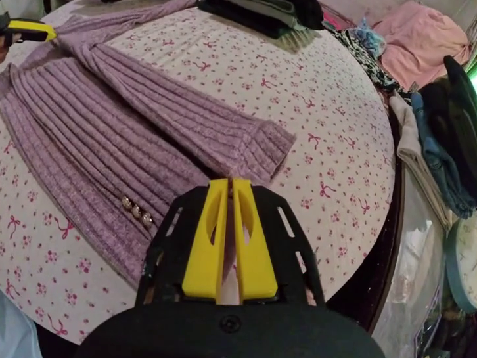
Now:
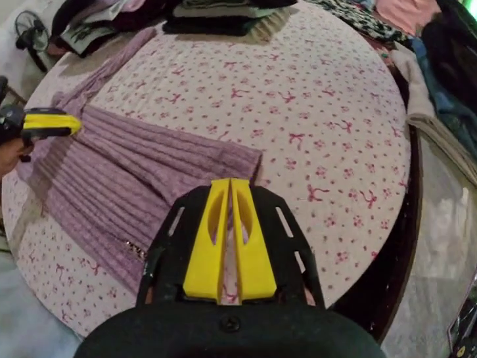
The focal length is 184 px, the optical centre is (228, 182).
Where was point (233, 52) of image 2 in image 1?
[265, 48]
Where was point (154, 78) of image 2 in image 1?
[183, 42]
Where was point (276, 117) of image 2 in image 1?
[299, 116]
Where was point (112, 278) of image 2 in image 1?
[88, 246]
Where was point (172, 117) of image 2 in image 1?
[199, 82]
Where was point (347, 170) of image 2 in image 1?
[350, 178]
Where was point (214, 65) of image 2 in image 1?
[246, 52]
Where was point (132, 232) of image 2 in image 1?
[136, 188]
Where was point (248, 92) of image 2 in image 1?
[276, 87]
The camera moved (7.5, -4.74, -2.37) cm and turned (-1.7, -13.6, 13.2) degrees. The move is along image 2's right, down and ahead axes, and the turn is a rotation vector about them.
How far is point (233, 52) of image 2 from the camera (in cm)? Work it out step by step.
Same point in image 1: (265, 48)
Lens distortion: too large to triangulate
Estimated depth ~ 33.3 cm
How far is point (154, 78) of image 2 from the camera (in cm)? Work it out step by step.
Same point in image 1: (183, 42)
Lens distortion: too large to triangulate
Estimated depth ~ 32.6 cm
